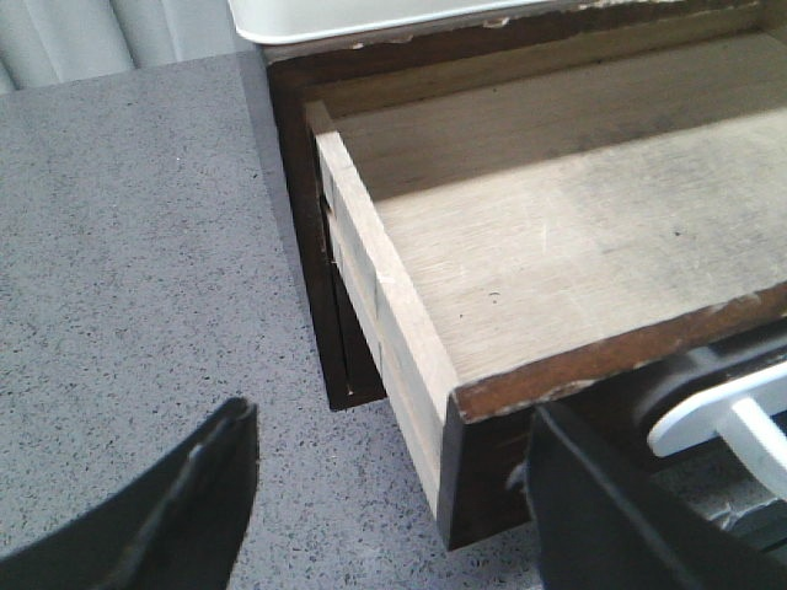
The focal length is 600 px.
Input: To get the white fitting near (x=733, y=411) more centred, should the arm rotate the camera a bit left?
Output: No.
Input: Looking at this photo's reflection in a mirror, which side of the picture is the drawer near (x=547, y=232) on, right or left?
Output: Left.
